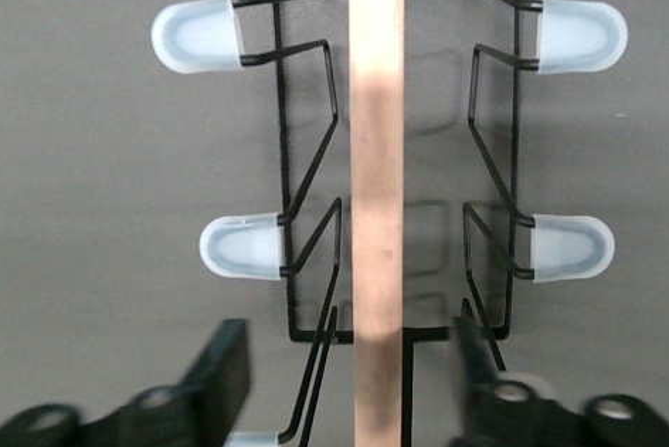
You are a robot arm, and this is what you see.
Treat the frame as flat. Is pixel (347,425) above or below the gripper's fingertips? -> below
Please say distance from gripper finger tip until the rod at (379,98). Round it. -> approximately 0.08 meters
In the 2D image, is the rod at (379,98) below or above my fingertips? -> above
